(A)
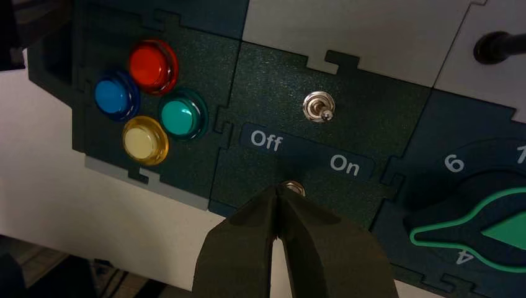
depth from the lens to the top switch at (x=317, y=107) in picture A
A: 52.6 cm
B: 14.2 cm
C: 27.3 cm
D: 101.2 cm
B
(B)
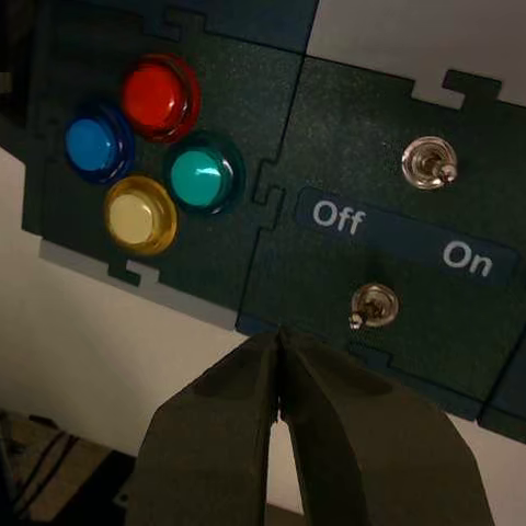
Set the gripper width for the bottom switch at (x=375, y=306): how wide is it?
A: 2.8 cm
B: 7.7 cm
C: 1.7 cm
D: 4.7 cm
C
